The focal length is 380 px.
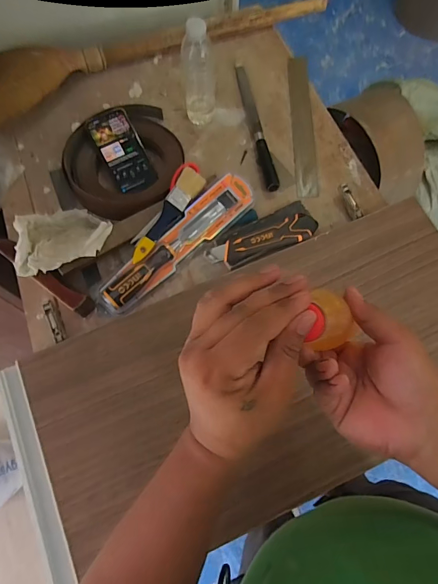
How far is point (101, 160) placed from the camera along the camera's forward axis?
2.298 feet

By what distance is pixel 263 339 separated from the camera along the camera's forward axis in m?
0.245

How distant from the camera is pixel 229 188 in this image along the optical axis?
0.650 m

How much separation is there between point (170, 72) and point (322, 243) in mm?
502

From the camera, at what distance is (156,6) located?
91.4cm

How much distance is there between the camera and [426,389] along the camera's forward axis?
282 mm

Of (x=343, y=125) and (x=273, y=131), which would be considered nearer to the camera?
(x=273, y=131)

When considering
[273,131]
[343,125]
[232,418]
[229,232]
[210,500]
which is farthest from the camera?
[343,125]

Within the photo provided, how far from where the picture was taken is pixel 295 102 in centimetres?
77.8

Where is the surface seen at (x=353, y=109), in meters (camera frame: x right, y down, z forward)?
(0.334, -0.452, 0.941)

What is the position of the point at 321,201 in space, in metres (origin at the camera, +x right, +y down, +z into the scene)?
(0.189, -0.166, 0.696)

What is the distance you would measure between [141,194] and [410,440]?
574 mm

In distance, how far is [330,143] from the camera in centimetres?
74.3

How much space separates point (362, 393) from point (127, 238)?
0.451 metres

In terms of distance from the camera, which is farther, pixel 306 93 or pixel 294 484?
pixel 306 93

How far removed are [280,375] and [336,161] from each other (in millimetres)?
587

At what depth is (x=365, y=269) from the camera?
63.4 centimetres

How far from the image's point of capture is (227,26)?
32.63 inches

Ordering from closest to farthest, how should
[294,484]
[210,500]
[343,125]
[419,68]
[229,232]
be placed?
[210,500] < [294,484] < [229,232] < [343,125] < [419,68]

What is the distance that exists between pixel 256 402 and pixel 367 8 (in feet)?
8.088

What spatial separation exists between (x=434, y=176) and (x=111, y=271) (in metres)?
0.849

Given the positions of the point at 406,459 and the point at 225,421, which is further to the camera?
the point at 406,459

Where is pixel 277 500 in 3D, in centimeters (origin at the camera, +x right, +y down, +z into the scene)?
(8.0, 28.7, 52.2)
